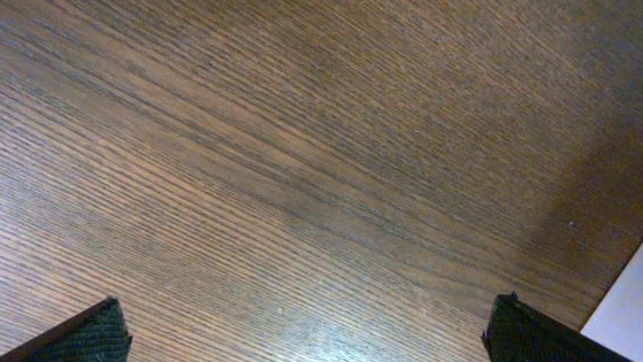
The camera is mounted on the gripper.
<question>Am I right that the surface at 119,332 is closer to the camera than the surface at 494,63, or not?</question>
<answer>yep</answer>
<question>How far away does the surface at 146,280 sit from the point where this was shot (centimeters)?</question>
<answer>It's 14.5 cm away.</answer>
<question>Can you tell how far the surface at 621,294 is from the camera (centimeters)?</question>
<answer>Estimated at 18.2 cm.</answer>
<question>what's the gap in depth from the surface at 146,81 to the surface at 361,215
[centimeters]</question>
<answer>About 2.5 cm.</answer>
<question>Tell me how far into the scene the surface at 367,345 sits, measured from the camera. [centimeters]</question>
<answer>It's about 16.9 cm away.</answer>
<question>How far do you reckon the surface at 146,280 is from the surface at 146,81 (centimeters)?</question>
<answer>Around 7.7 cm, point to point.</answer>
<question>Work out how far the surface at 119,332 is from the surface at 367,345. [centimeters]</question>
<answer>My estimate is 11.3 cm.</answer>
